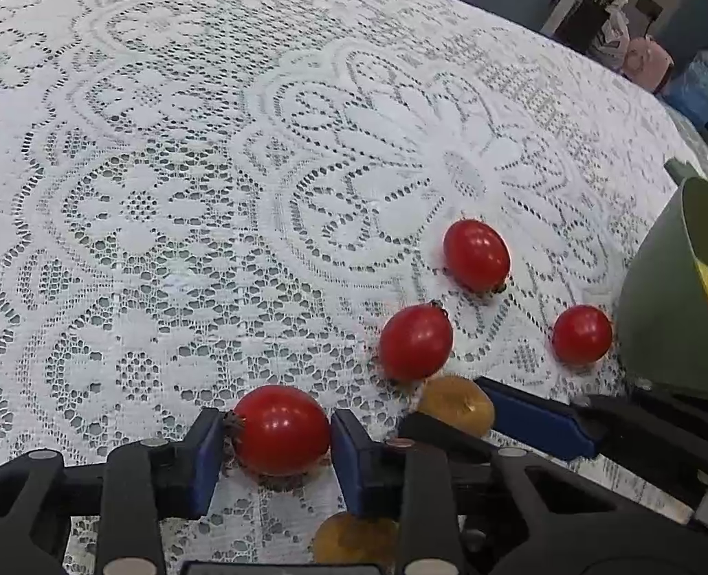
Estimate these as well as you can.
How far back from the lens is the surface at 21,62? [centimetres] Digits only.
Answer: 21
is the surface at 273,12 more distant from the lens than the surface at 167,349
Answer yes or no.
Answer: Yes.
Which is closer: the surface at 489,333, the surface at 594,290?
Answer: surface at 489,333
